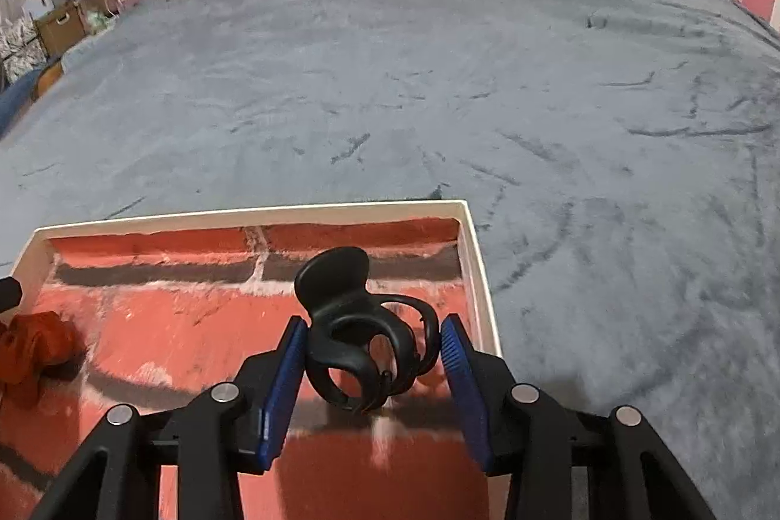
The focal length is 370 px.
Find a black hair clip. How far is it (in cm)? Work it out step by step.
Location: (349, 316)
Opposite edges: (294, 283), (413, 382)
Apparent size = √((413 - 294)² + (382 - 283)²) = 155 px
Physical size ≈ 5.0 cm
Depth = focal length · physical size / apparent size = 370 · 5.0 / 155 = 11.9 cm
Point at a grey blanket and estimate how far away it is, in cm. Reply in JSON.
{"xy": [640, 148], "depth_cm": 24.3}
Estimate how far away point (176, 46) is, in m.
0.532
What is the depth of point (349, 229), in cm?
20.0
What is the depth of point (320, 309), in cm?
11.6
